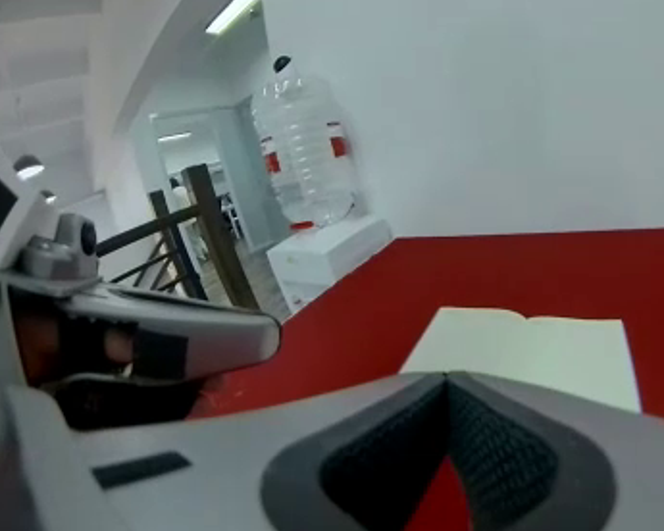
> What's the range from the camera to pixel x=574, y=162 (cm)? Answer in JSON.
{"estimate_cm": 48.6}
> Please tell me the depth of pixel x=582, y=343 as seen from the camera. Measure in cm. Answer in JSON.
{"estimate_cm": 28.5}
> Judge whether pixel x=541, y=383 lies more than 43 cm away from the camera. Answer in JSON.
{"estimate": false}
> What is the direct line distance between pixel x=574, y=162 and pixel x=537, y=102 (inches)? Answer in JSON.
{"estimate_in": 6.8}
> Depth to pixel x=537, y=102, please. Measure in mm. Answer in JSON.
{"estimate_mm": 489}
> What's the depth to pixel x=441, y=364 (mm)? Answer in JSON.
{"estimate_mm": 364}
